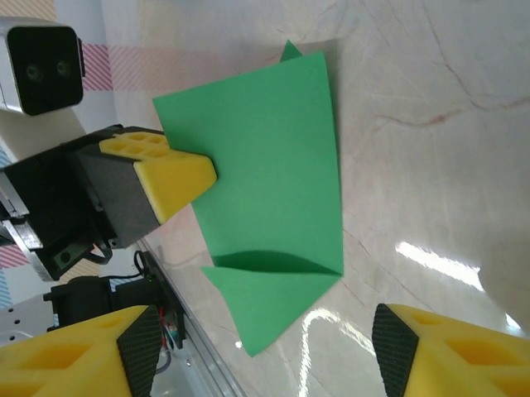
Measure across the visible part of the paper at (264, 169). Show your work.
Actual size ≈ 12.5 cm
Opposite edges: (237, 76), (306, 310)
Size in the image = √((306 - 237)² + (310 - 76)²) = 244 px
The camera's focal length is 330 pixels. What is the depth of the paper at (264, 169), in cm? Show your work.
Distance from the camera = focal length × actual size / size in the image = 330 × 12.5 / 244 = 16.9 cm
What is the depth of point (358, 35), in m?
0.117
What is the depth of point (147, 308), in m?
0.087
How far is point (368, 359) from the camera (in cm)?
14.0
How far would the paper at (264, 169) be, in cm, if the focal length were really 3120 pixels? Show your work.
Distance from the camera = focal length × actual size / size in the image = 3120 × 12.5 / 244 = 159.8 cm
